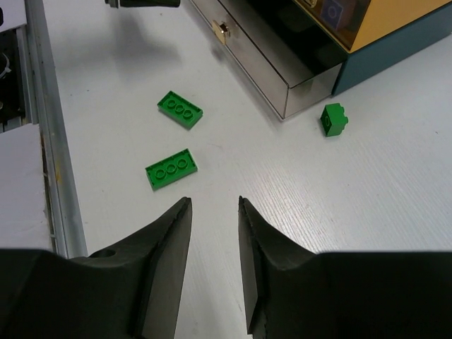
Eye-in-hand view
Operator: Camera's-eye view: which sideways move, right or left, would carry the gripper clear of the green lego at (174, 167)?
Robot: Right
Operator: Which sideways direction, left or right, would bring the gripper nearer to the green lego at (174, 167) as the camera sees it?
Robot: Left
